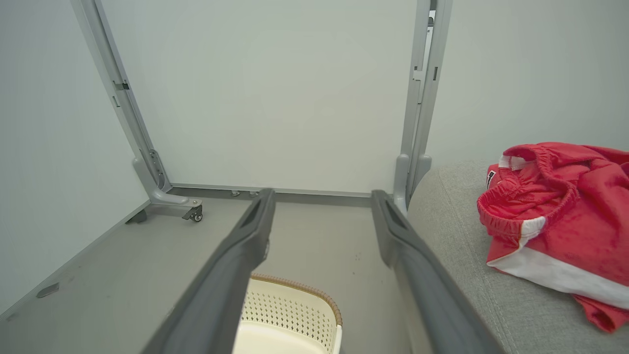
If you measured straight from the basket located at x=295, y=309 to the seat located at x=457, y=236 with a ruler, what would you get, in centimeters? No need to be exact. 35 centimetres
I wonder if the clothing located at x=556, y=216 is further away from the camera than the seat located at x=457, y=236. no
nearer the camera? the point at x=117, y=195 or the basket located at x=295, y=309 the basket located at x=295, y=309
